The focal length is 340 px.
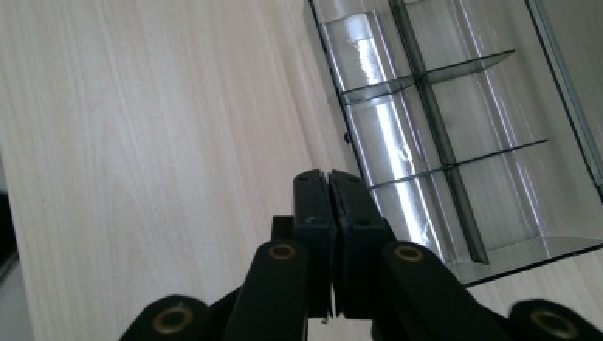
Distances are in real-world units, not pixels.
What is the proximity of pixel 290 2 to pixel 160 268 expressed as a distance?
0.654 ft

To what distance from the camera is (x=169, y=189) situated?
0.215m

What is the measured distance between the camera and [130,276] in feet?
0.679

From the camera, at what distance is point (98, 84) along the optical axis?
0.221m

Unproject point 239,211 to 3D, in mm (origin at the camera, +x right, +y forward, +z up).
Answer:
(-40, 216, -26)

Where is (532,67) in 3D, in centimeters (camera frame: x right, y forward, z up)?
(16.0, 23.8, 7.2)

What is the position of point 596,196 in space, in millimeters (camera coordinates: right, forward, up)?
(195, 229, -17)

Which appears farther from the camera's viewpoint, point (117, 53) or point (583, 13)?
point (583, 13)

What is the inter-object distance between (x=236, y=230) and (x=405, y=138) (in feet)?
0.414

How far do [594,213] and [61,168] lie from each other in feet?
1.151

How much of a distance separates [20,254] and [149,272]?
0.081 m

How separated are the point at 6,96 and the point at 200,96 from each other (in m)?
0.128

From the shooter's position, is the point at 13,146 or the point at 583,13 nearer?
the point at 13,146

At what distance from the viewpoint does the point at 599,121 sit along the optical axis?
23.6 centimetres

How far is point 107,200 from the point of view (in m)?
0.212

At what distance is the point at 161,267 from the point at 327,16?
20.1 cm

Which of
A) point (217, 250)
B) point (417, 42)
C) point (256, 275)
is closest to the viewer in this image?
point (256, 275)

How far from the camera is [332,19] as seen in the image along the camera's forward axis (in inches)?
9.26

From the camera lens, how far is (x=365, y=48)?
0.766ft

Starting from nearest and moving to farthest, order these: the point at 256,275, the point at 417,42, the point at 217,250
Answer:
1. the point at 256,275
2. the point at 217,250
3. the point at 417,42

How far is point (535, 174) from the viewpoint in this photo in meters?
0.229

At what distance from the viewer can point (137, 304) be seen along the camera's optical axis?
0.673ft

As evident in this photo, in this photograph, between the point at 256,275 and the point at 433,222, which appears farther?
the point at 433,222
